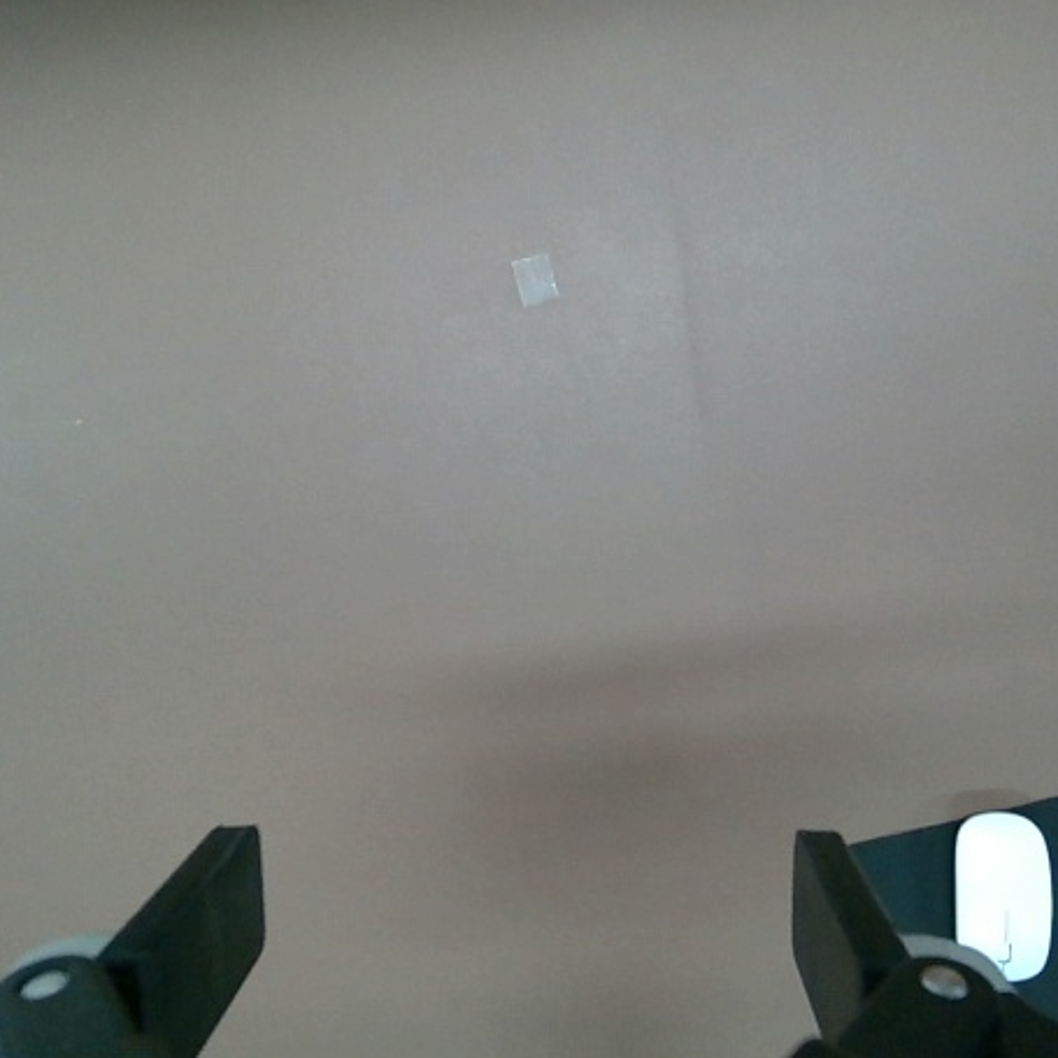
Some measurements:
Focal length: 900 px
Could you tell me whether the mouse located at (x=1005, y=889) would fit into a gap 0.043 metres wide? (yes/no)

no

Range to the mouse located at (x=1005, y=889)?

The depth is 56.0 centimetres.

